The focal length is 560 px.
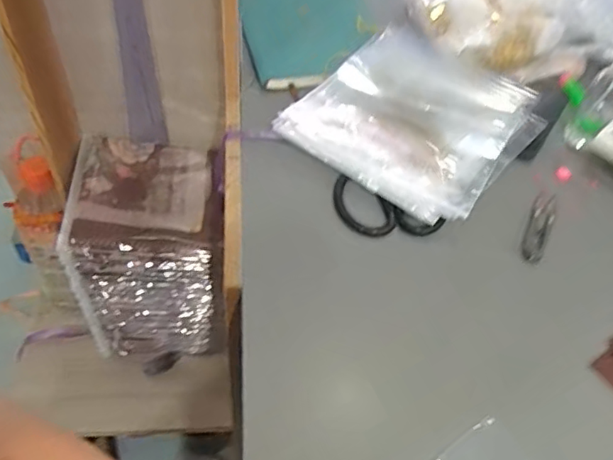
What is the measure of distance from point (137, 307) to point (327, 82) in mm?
409

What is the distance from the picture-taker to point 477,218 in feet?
1.87

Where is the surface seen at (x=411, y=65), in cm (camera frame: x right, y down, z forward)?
(13.3, -20.7, 70.8)

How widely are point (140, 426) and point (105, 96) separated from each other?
493 mm

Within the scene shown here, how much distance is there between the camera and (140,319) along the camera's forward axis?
81.9cm

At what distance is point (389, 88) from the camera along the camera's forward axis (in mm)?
683

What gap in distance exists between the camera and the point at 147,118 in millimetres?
748

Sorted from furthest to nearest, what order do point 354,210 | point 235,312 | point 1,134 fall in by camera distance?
point 1,134 → point 354,210 → point 235,312

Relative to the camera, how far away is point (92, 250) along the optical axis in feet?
2.24

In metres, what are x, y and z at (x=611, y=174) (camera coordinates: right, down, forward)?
(0.344, -0.062, 0.633)

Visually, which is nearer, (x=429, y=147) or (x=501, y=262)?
(x=501, y=262)

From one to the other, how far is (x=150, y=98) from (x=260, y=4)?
18.9cm

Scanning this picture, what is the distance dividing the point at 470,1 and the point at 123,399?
76.7 cm

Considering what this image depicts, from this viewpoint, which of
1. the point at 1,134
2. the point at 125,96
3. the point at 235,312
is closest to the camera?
the point at 235,312

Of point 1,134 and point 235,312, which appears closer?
point 235,312

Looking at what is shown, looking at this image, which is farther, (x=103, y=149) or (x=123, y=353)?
(x=123, y=353)

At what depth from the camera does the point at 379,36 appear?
28.67 inches

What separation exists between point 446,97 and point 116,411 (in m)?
0.67

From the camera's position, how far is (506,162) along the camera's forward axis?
62.1 centimetres

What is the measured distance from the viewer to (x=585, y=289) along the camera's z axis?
54.1 cm

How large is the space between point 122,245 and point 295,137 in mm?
257

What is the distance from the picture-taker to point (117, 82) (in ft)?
2.35

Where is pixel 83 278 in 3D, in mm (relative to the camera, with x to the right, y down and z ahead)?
(-289, 63, 727)
